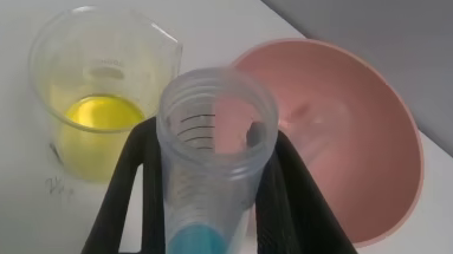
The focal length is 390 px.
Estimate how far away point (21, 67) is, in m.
0.311
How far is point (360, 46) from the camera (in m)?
0.346
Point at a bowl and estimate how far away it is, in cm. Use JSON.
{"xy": [347, 122], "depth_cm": 30.4}
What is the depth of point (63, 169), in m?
0.288
